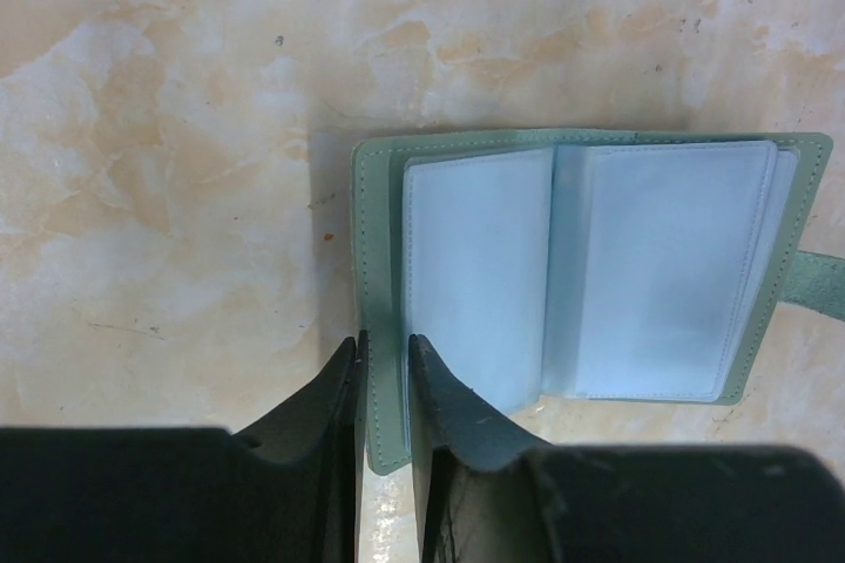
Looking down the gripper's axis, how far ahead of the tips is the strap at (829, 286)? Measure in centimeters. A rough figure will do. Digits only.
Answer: 4
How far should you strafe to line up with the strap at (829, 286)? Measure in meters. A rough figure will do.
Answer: 0.17 right
